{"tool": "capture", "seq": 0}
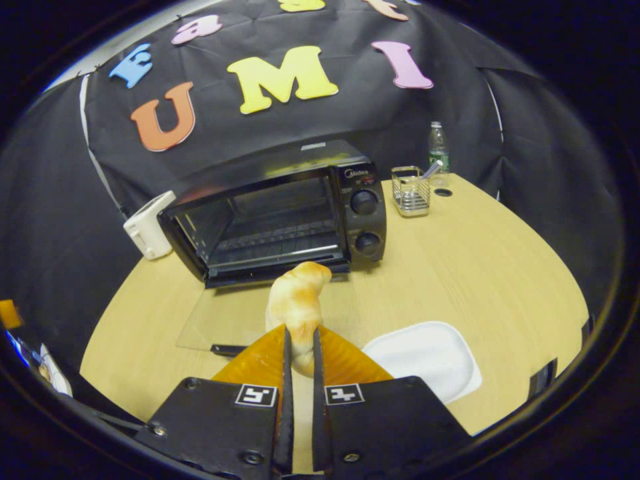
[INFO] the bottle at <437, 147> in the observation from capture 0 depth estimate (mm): 498
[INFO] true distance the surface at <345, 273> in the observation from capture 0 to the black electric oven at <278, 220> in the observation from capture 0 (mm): 216
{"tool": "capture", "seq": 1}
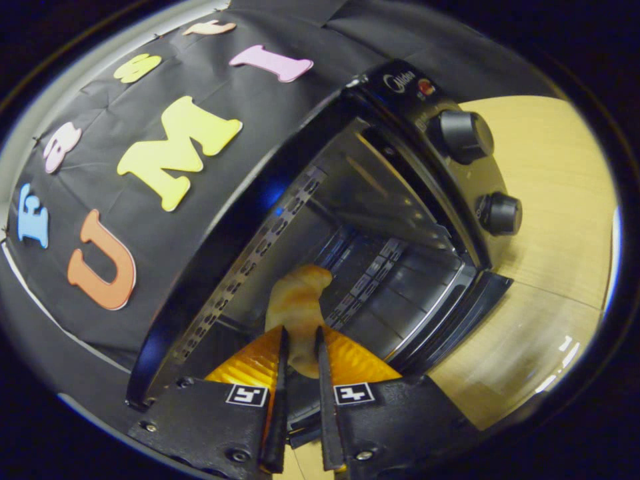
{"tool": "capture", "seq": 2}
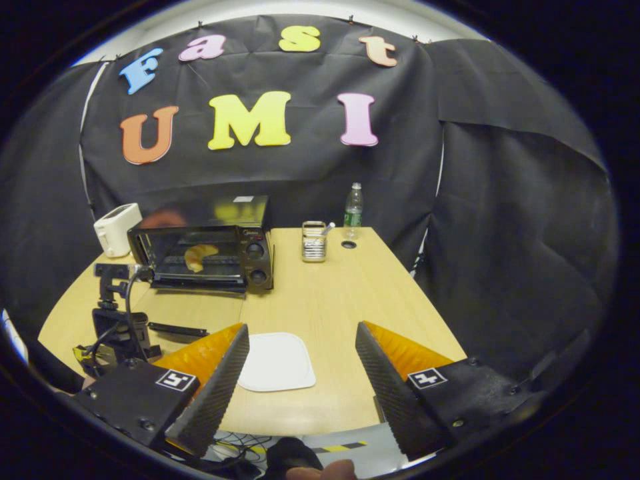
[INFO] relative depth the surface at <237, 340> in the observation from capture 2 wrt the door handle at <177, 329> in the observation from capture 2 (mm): -197
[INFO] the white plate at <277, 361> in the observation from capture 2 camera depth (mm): 322
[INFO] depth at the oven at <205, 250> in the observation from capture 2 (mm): 546
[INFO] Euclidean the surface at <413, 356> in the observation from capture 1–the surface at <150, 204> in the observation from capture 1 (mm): 689
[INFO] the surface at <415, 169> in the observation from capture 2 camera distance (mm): 933
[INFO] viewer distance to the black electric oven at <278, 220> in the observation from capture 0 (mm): 478
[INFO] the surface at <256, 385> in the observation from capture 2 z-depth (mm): 267
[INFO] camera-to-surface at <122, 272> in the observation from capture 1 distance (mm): 407
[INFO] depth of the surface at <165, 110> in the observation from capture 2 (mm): 568
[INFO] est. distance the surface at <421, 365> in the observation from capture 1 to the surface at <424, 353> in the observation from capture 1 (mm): 13
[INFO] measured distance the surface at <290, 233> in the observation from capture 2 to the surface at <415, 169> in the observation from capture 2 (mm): 708
